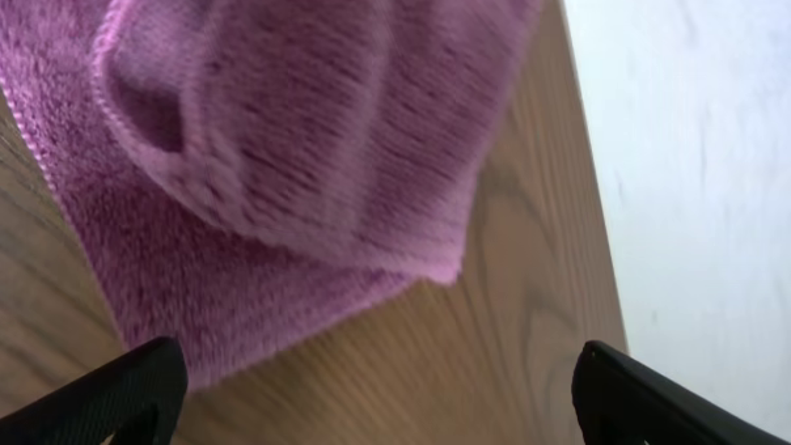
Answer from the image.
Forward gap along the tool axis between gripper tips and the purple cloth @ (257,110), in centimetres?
about 3.5cm
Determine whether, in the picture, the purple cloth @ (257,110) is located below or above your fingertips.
above
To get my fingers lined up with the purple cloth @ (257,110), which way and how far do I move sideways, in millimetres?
29mm to the left
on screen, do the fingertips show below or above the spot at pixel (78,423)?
above
